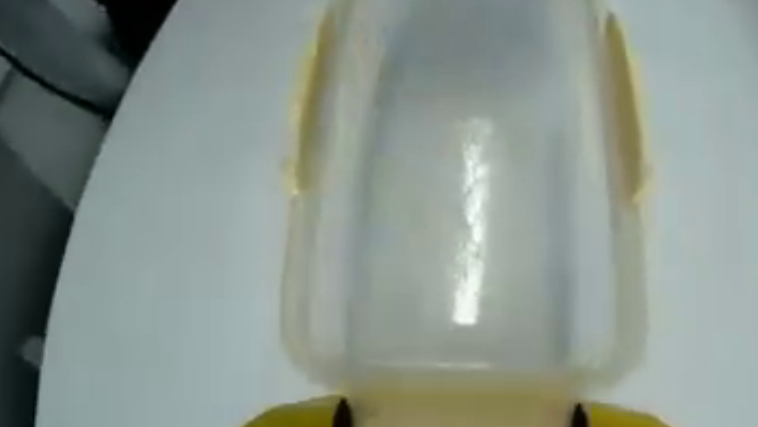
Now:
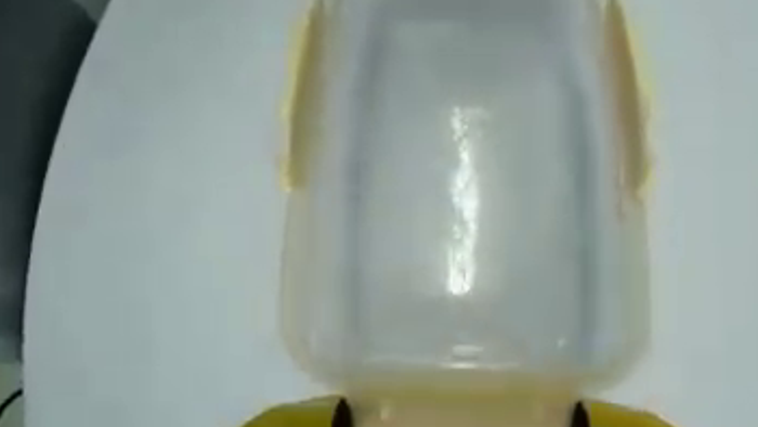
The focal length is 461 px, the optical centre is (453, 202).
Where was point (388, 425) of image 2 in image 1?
moved
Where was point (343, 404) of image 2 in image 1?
on the gripper
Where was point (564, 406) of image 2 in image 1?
on the gripper
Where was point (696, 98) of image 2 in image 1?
out of view
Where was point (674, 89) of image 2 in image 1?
out of view
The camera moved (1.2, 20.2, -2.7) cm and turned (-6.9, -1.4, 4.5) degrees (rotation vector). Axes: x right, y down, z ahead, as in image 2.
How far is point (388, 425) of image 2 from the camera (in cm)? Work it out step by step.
Same point in image 1: it moved, so can't triangulate
Depth by eye ≈ 11.5 cm
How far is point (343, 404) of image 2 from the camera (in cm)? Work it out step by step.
Same point in image 1: it moves with the camera, so can't triangulate
Depth by eye ≈ 11.1 cm
